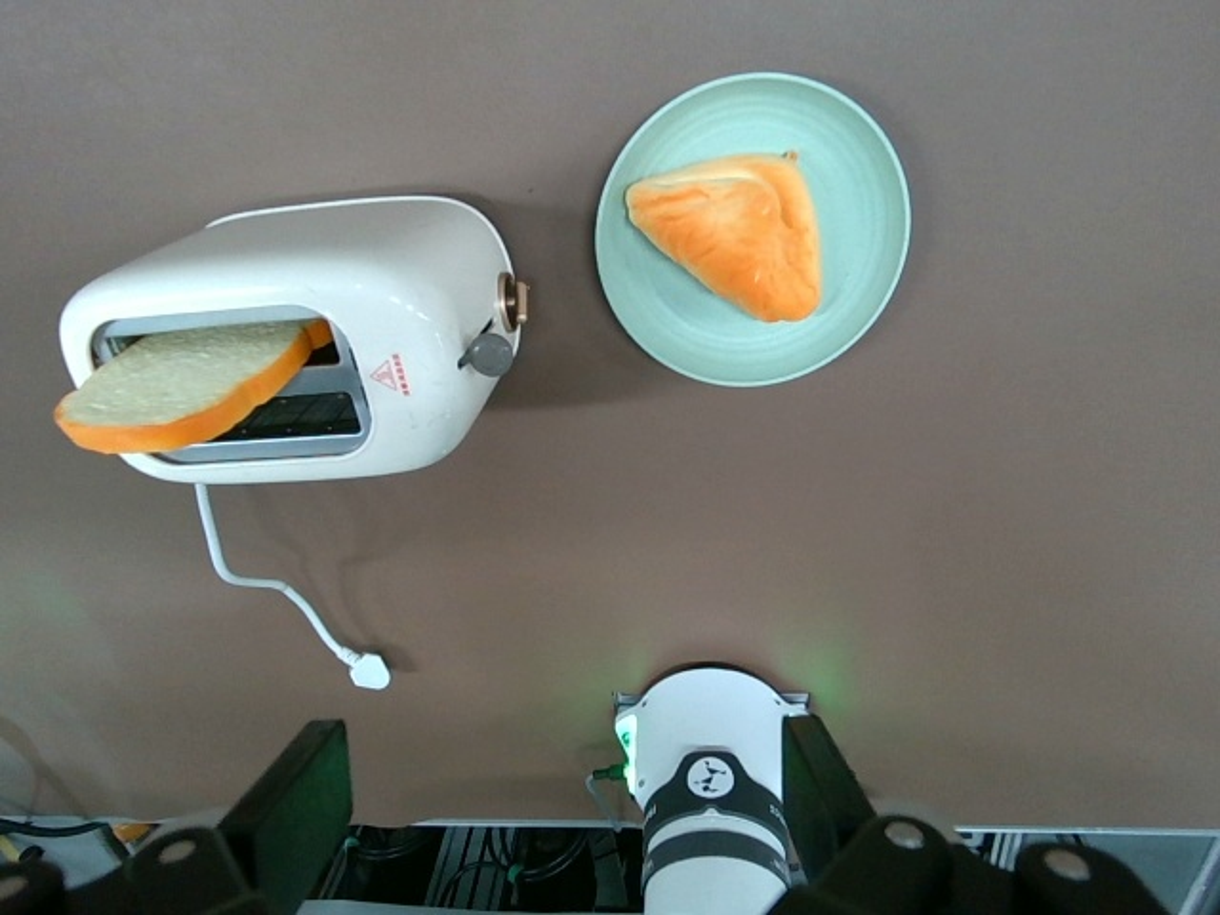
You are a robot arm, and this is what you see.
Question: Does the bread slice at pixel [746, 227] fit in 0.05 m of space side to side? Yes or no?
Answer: no

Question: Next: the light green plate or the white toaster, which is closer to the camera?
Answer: white toaster

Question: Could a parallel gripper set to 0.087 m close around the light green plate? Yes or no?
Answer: no

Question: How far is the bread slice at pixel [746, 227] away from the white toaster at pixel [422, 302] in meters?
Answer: 0.199

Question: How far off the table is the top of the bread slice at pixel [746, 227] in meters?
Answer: 0.047

